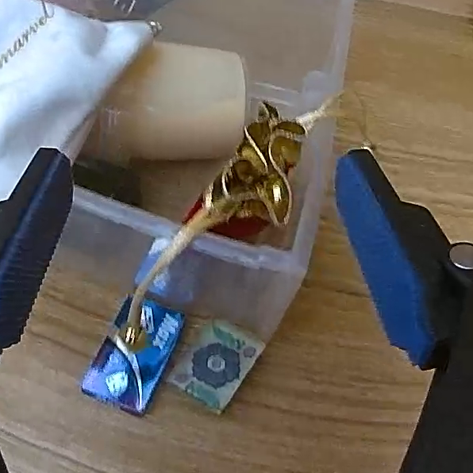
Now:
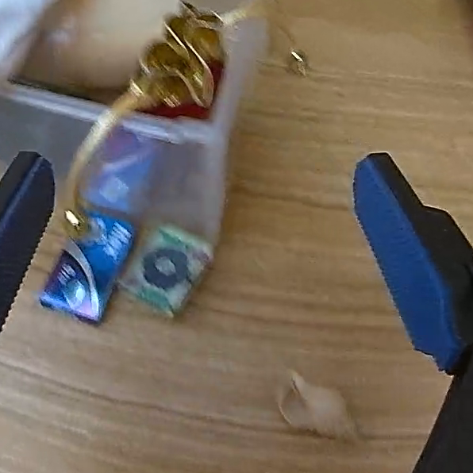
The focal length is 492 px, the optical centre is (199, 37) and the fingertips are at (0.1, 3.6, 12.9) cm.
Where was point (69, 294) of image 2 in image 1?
[113, 384]
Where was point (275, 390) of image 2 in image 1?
out of view
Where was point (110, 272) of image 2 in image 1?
[157, 364]
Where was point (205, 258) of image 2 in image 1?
[257, 355]
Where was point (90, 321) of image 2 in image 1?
[134, 412]
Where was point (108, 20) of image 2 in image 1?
[169, 94]
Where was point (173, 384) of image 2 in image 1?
out of view
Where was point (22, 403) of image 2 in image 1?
out of view
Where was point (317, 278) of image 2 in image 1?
[365, 374]
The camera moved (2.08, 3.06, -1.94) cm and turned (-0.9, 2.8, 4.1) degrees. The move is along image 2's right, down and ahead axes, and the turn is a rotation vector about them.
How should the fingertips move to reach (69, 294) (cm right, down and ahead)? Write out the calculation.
In image 1: (113, 384)
Lens distortion: too large to triangulate
Depth ≈ 17.1 cm
Right of the camera ≈ -5.2 cm
Down from the camera ≈ 10.2 cm
Offset = (right, down, depth) − fingertips = (-5.2, 10.2, 17.1) − (0.1, 3.6, 12.9) = (-5.3, 6.6, 4.2) cm
Would the fingertips close on that exact spot? no
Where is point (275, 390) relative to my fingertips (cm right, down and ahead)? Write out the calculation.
In image 1: out of view, so can't triangulate
Depth ≈ 14.5 cm
Right of the camera ≈ 2.8 cm
Down from the camera ≈ 13.0 cm
Offset = (right, down, depth) − fingertips = (2.8, 13.0, 14.5) − (0.1, 3.6, 12.9) = (2.7, 9.4, 1.6) cm
Would the fingertips close on that exact spot? no
